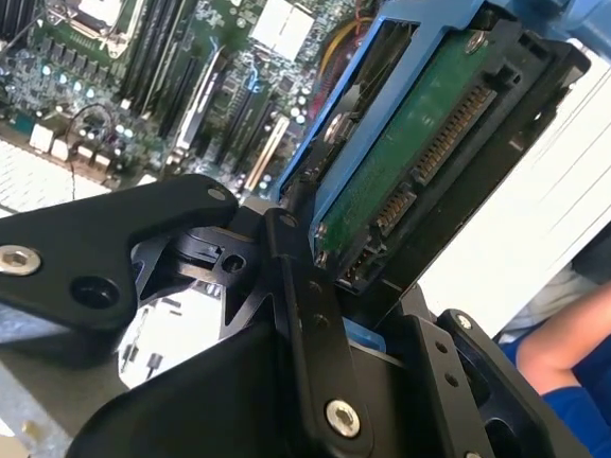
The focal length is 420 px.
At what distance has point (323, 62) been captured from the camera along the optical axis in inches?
13.61

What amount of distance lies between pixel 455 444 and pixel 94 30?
1.489 ft

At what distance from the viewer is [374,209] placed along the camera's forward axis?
0.108 m

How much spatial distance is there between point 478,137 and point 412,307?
0.162 feet

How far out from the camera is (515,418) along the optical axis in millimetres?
95

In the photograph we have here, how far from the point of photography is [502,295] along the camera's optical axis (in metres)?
0.583

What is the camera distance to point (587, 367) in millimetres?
824

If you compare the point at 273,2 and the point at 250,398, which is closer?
the point at 250,398

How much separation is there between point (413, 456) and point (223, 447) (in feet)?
0.118

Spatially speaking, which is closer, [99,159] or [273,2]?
[273,2]

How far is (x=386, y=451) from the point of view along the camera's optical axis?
7.3cm

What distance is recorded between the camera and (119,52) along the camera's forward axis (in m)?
0.405

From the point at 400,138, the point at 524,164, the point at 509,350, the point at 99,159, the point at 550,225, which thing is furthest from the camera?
the point at 509,350

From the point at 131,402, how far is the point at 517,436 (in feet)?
0.273

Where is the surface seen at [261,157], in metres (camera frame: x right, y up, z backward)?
(-0.046, 0.075, -0.444)

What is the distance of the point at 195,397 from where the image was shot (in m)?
0.066

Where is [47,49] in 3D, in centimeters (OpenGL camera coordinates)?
(-24.4, 17.0, -40.1)

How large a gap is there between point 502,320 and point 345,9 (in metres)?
0.476

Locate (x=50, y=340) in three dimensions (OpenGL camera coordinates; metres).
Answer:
(-0.038, -0.017, -0.063)

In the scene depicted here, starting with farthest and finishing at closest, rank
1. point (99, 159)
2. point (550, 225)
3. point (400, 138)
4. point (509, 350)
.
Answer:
point (509, 350)
point (550, 225)
point (99, 159)
point (400, 138)

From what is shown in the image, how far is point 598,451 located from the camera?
0.680 meters

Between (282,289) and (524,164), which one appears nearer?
(282,289)
